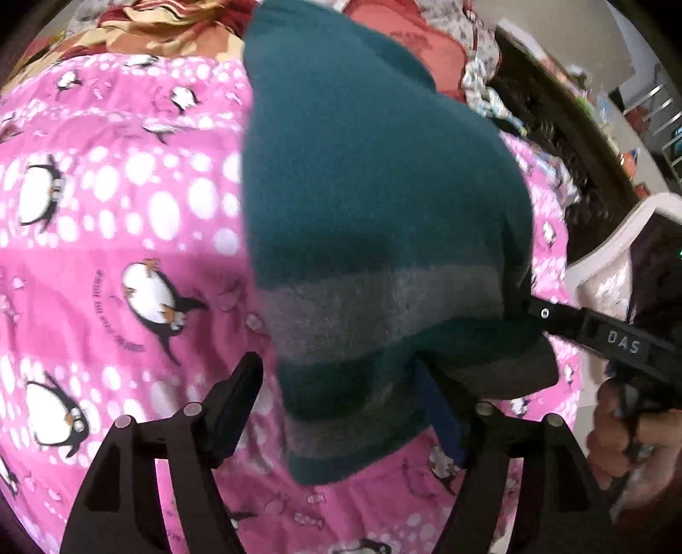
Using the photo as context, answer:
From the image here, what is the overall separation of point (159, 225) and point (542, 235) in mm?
504

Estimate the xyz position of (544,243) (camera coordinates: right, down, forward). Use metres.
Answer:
(0.358, -0.076, 0.348)

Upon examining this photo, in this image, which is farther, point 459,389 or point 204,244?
point 204,244

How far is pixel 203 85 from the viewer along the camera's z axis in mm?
210

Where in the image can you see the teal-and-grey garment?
(375, 239)

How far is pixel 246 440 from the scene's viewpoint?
131 mm

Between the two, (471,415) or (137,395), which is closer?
(471,415)

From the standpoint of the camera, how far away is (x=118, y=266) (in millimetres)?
108

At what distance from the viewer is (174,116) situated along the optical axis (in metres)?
0.196

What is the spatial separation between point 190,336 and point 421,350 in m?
0.124

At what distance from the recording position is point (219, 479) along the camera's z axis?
11.5 centimetres

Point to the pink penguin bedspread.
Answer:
(107, 239)

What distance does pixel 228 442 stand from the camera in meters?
0.069

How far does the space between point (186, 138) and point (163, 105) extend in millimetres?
162

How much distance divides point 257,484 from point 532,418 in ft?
1.204

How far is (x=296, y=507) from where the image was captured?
0.124 meters

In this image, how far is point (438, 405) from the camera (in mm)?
82

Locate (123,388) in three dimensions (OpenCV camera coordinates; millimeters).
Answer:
(-124, 59, 105)

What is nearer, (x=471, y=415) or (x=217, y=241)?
(x=471, y=415)
